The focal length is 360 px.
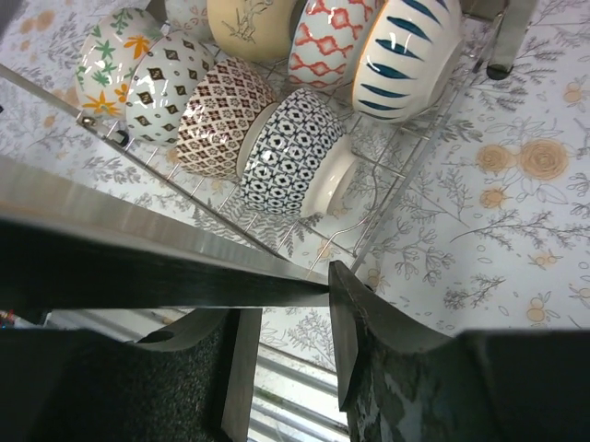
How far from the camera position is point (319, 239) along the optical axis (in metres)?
0.374

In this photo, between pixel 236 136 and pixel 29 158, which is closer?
pixel 236 136

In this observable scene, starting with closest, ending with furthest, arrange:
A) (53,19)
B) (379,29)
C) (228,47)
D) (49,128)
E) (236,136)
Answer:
(379,29) → (236,136) → (228,47) → (49,128) → (53,19)

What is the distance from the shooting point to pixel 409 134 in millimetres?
366

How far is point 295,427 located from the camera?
1.130 ft

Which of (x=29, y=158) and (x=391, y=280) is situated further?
(x=29, y=158)

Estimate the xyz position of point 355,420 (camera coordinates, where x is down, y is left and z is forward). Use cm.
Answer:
(4.8, -1.4, 8.8)

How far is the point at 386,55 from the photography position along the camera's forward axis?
9.71 inches

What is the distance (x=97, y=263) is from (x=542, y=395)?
5.5 cm

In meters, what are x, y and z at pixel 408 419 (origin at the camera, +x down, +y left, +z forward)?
(0.030, -0.017, 0.055)

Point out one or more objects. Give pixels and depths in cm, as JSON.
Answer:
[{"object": "brown lattice-patterned bowl", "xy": [222, 114], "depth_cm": 27.8}, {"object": "black-and-white geometric bowl", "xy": [290, 148], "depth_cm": 25.2}]

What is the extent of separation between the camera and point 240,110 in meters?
0.279

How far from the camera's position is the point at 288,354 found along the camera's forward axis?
0.361 m

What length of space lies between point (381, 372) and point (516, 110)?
364 mm

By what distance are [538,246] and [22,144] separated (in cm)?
69.3

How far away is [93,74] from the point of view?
332mm

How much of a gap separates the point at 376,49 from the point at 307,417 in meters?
0.323

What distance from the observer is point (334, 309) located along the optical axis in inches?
5.38
